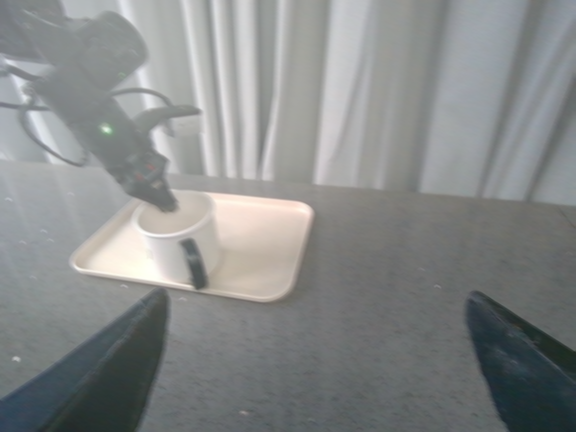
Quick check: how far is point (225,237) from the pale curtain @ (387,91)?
Roughly 34 cm in a straight line.
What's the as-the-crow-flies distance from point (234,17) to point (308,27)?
They're about 11 cm apart.
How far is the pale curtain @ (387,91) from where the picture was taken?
It's 55 cm away.
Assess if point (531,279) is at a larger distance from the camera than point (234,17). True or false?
false
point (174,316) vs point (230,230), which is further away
The more distant is point (230,230).
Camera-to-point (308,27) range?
Looks like 54 cm.
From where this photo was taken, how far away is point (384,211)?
Maybe 60 cm.
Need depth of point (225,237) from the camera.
It's 54 cm away.
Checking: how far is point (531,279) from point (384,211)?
My estimate is 23 cm.
